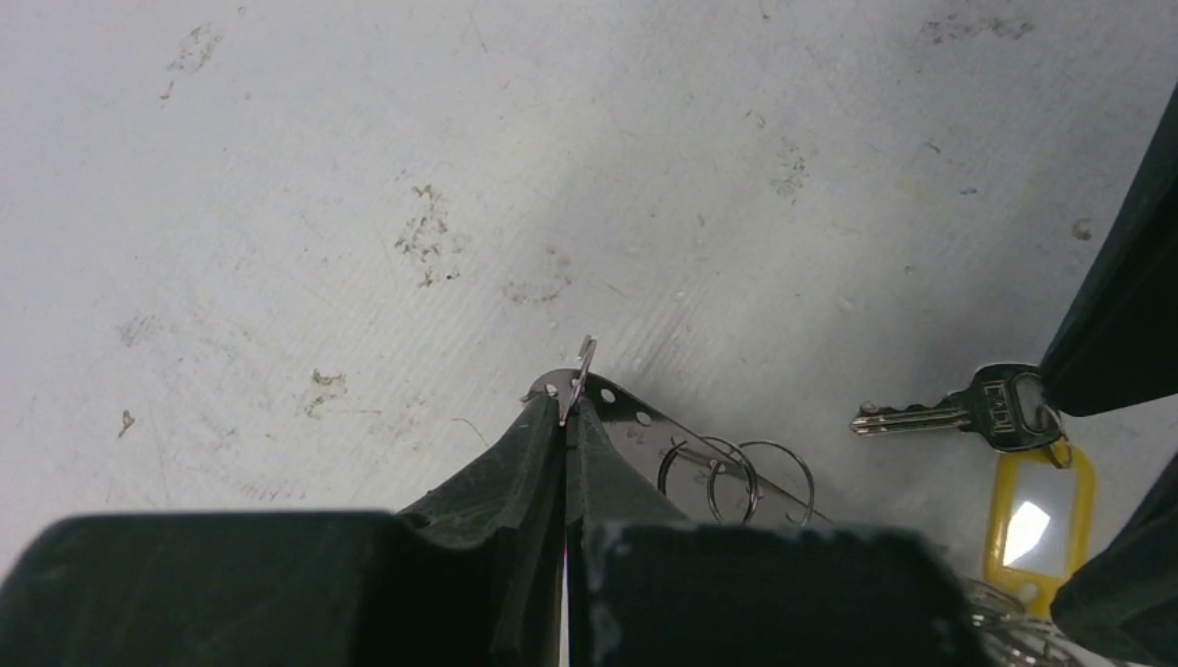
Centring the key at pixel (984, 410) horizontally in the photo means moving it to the left.
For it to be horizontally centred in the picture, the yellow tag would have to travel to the left.
